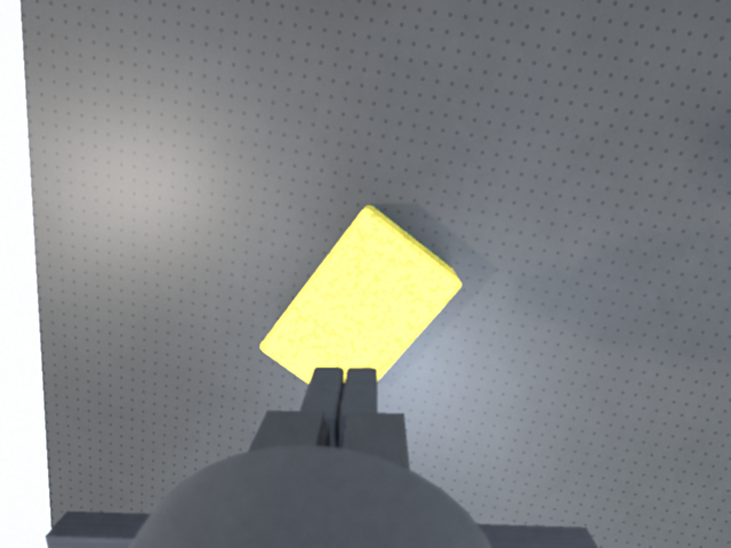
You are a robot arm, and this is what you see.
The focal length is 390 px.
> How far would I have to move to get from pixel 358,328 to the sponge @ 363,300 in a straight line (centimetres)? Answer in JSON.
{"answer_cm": 1.6}
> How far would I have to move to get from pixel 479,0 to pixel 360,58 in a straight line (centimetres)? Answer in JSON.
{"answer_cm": 6.7}
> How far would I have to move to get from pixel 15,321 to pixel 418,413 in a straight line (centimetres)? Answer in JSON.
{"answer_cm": 133.5}
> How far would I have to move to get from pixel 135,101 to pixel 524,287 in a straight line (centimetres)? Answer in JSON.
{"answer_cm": 25.3}
